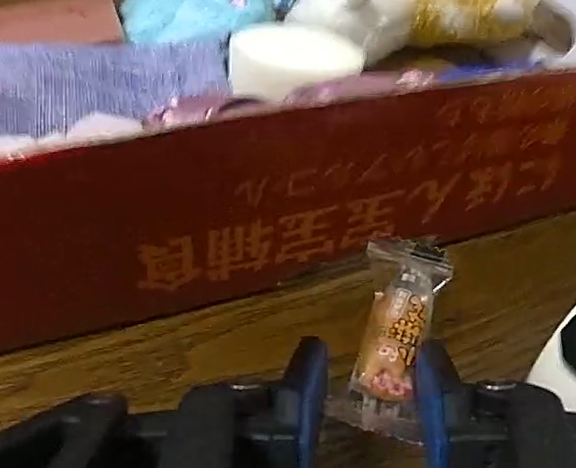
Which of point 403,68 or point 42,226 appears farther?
point 403,68

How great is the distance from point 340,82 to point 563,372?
0.146 m

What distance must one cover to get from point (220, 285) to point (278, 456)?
0.113 m

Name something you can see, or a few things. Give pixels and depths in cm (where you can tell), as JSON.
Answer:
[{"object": "red cardboard box", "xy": [215, 248], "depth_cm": 19.6}, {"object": "small clear-wrapped orange snack packet", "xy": [400, 333]}]

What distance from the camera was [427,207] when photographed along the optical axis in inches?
8.65

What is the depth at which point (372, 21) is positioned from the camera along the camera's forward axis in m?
0.321

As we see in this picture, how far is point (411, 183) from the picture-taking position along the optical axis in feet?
0.687

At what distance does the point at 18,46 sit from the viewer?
0.272 metres

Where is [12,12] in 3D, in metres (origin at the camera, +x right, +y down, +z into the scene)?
(-0.150, -0.114, 0.323)

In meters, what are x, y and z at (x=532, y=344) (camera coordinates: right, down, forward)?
(0.078, 0.036, 0.203)

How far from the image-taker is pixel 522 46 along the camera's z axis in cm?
34.0

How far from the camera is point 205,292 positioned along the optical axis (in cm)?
20.7

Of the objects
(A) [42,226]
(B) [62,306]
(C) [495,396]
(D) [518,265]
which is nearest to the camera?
(C) [495,396]

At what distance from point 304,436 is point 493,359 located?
4.53 inches

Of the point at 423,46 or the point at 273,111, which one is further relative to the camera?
the point at 423,46

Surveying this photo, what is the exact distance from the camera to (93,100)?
25.5 cm

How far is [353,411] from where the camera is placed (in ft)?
0.484

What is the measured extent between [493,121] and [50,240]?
0.138 metres
